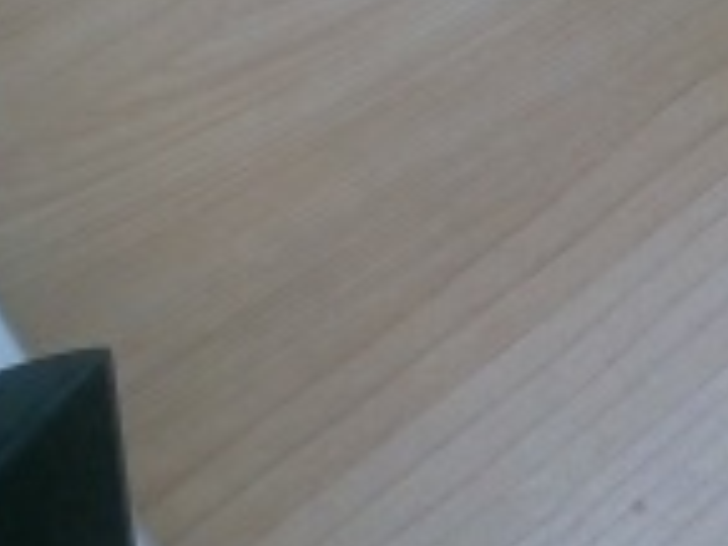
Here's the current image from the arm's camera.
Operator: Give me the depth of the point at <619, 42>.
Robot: It's 27.4 centimeters away.
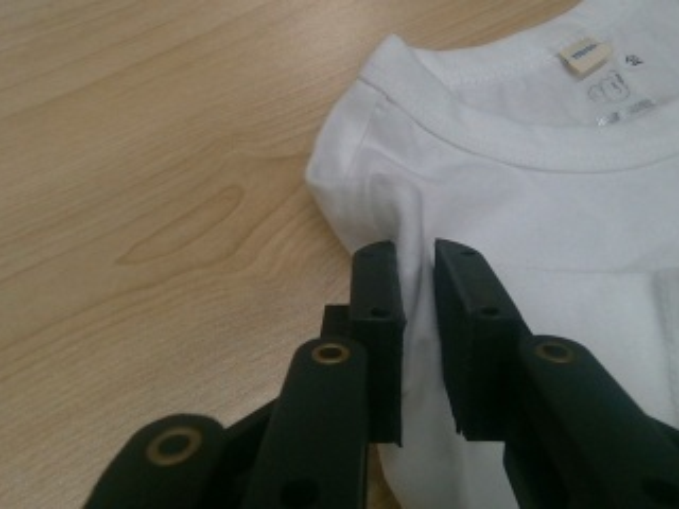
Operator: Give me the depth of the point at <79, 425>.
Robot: It's 10.2 centimeters away.
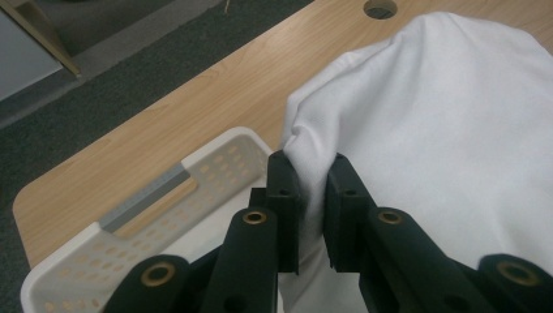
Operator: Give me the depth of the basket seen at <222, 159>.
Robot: It's 25.6 centimeters away.
